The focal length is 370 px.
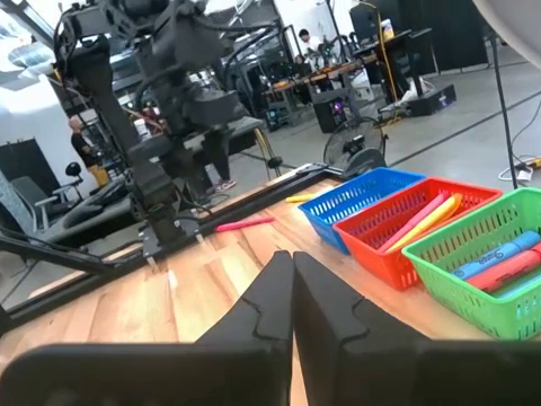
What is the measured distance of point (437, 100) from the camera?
451.2cm

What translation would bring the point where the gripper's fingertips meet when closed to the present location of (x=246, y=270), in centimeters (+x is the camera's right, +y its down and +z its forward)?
(-4.4, 8.4, 45.2)

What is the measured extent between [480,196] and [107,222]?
95.3 cm

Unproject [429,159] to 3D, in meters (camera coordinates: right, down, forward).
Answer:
(1.353, -0.369, 3.140)

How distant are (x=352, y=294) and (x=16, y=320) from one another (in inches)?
32.39

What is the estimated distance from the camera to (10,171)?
4695 millimetres

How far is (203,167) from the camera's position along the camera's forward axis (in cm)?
53.0

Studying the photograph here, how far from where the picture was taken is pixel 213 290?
0.537 meters

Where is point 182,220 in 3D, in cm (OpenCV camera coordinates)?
(-19.6, 3.9, 79.9)

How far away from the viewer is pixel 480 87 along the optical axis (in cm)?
475.7

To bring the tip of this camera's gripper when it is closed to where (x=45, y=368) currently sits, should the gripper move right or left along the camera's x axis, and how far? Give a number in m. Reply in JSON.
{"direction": "left", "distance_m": 0.028}

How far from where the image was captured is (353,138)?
3.067 meters

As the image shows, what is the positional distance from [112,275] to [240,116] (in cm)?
44.7

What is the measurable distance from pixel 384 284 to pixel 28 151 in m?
5.572

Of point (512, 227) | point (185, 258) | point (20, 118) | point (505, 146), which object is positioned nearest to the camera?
point (512, 227)

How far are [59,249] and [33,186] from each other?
15.289ft

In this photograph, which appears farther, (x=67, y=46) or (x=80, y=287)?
(x=80, y=287)

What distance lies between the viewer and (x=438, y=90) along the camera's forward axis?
14.981 ft

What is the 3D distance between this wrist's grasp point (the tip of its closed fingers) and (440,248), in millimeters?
299

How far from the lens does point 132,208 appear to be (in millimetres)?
729

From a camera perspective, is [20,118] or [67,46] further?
[20,118]

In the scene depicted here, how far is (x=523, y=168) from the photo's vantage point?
2376mm

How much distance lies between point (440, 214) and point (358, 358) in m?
0.413

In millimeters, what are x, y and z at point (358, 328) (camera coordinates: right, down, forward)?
(15, 21, 62)

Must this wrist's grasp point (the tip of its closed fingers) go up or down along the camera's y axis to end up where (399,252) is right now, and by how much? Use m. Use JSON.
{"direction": "down", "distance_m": 0.029}

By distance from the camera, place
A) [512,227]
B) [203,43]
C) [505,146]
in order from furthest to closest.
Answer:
[505,146]
[203,43]
[512,227]
